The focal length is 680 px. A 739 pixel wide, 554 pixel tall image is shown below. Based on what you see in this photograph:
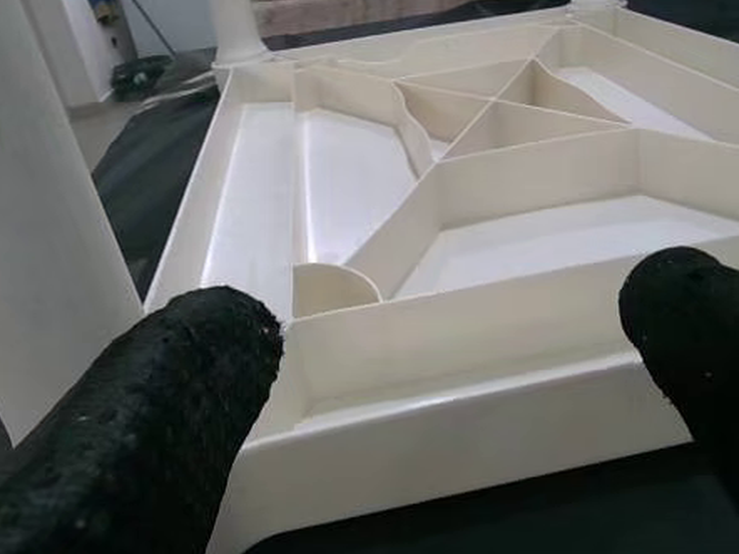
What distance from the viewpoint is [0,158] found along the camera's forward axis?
0.129m

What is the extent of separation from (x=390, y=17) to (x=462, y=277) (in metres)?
0.958

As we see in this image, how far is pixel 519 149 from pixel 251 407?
0.681ft

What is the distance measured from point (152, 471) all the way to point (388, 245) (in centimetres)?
18.3

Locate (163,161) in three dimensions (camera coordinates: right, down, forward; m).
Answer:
(-0.132, -0.074, 0.445)

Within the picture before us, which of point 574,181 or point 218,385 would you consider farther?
point 574,181

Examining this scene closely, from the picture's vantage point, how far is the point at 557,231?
0.270m

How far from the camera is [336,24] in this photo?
3.653ft

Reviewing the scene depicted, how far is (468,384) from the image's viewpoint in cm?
18.1

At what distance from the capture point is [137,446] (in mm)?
66

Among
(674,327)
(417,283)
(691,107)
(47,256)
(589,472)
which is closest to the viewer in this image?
(674,327)

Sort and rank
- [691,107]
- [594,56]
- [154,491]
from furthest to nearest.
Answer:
[594,56]
[691,107]
[154,491]

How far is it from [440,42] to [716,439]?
0.448 meters

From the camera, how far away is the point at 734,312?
0.077 m

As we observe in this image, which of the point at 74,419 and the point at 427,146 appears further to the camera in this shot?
the point at 427,146

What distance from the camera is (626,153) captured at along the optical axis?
0.276 m

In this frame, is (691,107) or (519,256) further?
(691,107)

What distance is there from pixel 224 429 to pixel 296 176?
0.939 ft

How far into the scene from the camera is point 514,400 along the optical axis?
163mm

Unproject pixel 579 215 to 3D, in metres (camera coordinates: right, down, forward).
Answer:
(0.088, -0.026, 0.277)

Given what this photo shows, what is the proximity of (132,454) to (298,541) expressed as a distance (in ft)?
0.396

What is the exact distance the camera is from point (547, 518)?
0.549ft

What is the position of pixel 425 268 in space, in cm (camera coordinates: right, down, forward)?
(2.2, -0.3, 26.3)
